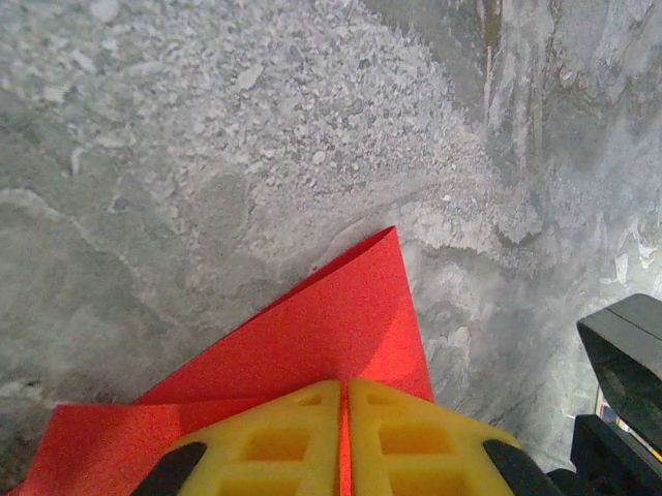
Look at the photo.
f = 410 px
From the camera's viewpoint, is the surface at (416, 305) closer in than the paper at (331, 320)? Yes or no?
No
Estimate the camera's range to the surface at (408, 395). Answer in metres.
0.08 metres from the camera.
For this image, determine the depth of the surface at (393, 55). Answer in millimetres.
Estimated at 94 millimetres.
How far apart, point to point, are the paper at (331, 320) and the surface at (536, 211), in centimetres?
Approximately 11 centimetres.
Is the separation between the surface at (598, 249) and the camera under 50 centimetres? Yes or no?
Yes
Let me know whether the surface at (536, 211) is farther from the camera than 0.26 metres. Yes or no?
No
